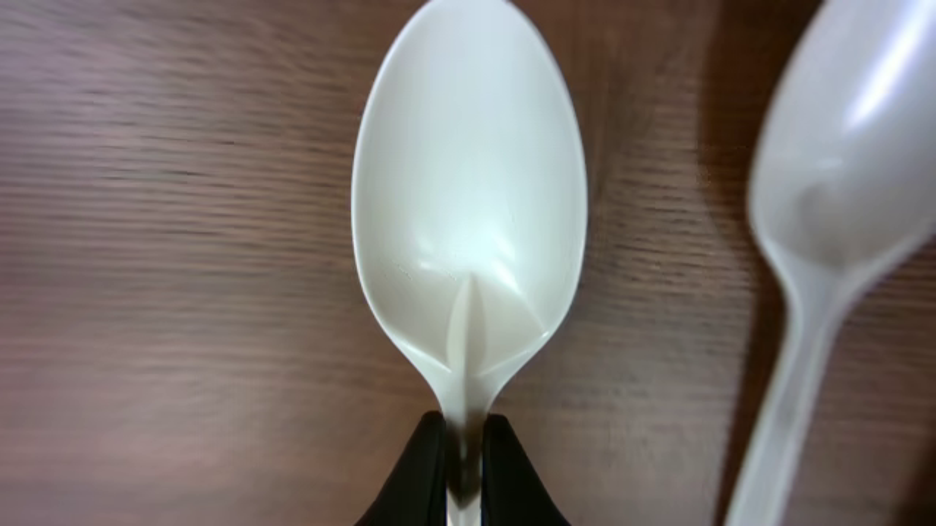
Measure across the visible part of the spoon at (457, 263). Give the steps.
Actual span ≈ 4.2 cm
Edges: (357, 263), (581, 263)
Apparent span = 581 - 357 = 224 px
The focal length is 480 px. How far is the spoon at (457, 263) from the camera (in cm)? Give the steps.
Distance = focal length × actual span / apparent span = 480 × 4.2 / 224 = 9.0 cm
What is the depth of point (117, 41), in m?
0.083
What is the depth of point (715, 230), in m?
0.094
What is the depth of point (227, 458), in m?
0.111
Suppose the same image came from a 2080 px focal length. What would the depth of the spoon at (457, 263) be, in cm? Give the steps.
Distance = focal length × actual span / apparent span = 2080 × 4.2 / 224 = 39.0 cm
